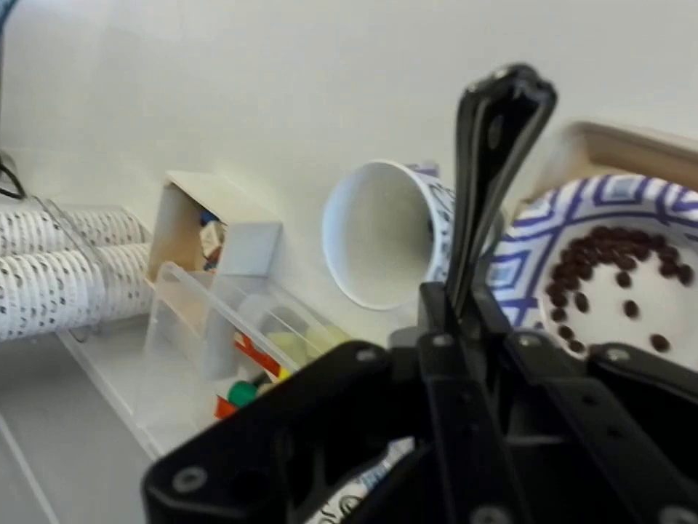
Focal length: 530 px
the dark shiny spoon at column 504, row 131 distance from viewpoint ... 13.2 cm
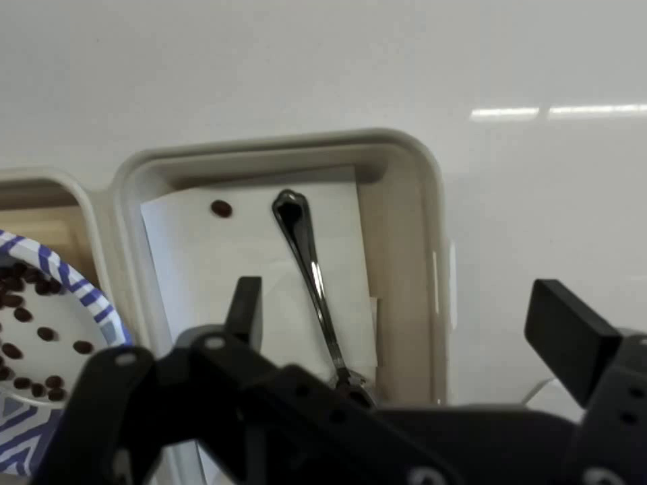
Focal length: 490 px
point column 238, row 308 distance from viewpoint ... 13.3 cm
